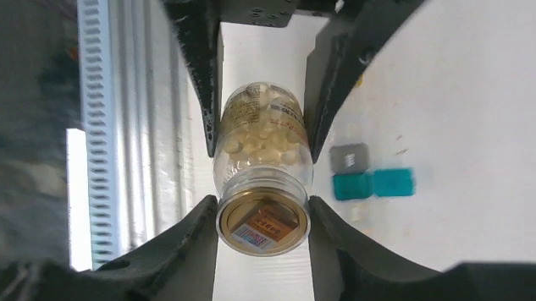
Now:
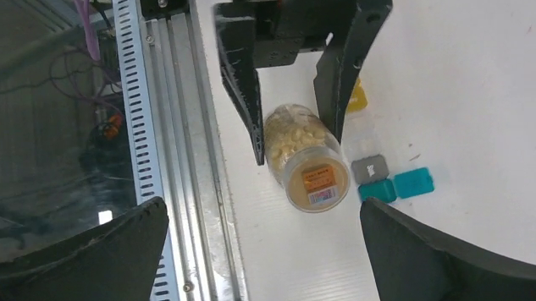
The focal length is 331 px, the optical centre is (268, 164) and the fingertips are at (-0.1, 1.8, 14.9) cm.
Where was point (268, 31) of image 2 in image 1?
out of view
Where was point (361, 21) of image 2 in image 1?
out of view
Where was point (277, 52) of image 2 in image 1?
[261, 9]
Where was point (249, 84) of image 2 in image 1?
[201, 54]
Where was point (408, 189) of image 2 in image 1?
[386, 188]
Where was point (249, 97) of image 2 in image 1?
[200, 72]
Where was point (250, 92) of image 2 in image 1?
[202, 66]
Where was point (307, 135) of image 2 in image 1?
[272, 145]
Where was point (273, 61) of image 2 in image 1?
[258, 19]
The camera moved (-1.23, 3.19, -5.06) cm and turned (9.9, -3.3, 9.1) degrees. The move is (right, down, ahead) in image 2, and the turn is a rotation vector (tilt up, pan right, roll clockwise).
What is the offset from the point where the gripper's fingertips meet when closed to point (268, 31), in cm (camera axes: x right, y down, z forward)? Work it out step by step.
Same point in image 1: out of view, so can't triangulate
Depth by eye ≈ 21.8 cm
Right of the camera = (x - centre x) × depth / focal length = (268 - 268) × 21.8 / 331 = 0.0 cm
Down from the camera = (y - centre y) × depth / focal length = (31 - 164) × 21.8 / 331 = -8.8 cm
Offset = (right, down, depth) - fingertips = (0.0, -8.8, 21.8) - (-0.1, 1.8, 14.9) = (0.1, -10.6, 6.9) cm
Between the fingers? no
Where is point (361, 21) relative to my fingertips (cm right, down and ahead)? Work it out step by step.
Same point in image 1: out of view, so can't triangulate
Depth by eye ≈ 18.5 cm
Right of the camera = (x - centre x) × depth / focal length = (361 - 268) × 18.5 / 331 = 5.2 cm
Down from the camera = (y - centre y) × depth / focal length = (21 - 164) × 18.5 / 331 = -8.0 cm
Offset = (right, down, depth) - fingertips = (5.2, -8.0, 18.5) - (-0.1, 1.8, 14.9) = (5.3, -9.8, 3.6) cm
Between the fingers? no
